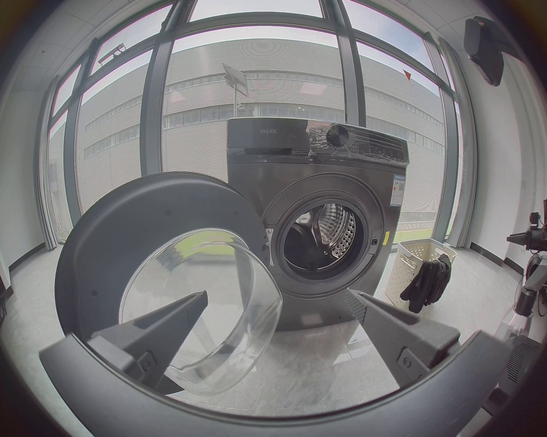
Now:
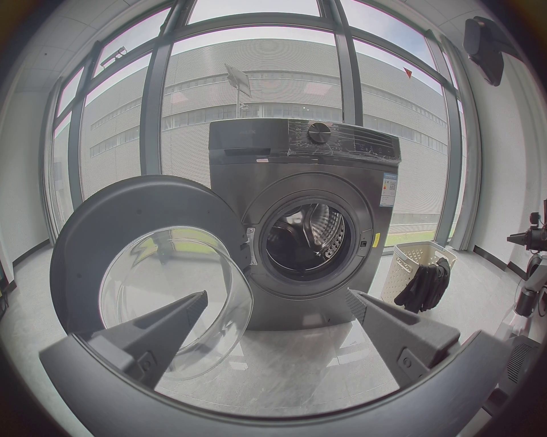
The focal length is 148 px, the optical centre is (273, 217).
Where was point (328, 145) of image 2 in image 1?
[346, 147]
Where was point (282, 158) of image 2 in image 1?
[303, 159]
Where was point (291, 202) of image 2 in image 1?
[310, 203]
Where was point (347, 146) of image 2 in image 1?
[362, 149]
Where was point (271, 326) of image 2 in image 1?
[284, 326]
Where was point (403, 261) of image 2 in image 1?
[407, 258]
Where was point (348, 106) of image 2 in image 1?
[351, 107]
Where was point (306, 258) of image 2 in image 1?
[318, 257]
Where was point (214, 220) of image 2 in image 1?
[240, 221]
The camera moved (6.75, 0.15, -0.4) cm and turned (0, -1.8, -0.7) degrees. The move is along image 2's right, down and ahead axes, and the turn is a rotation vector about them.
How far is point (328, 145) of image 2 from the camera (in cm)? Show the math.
Same point in image 1: (346, 147)
Lens distortion: too large to triangulate
Depth ≈ 36.1 cm
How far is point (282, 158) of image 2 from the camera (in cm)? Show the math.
Same point in image 1: (303, 159)
Lens distortion: small
Without the rotation = (303, 159) rotated by (0, 1.8, 0.7) degrees = (309, 159)
Parallax in x = 309 − 282 = 27 px
Pixels from centre = 309 − 273 = 36 px
Depth = (focal length × move right − pixels from centre × move ahead) / parallax = (148 × 6.75 − 36 × (-0.4)) / 27 = (999 − (-14.4)) / 27 = 1013.4 / 27 = 37.5 cm
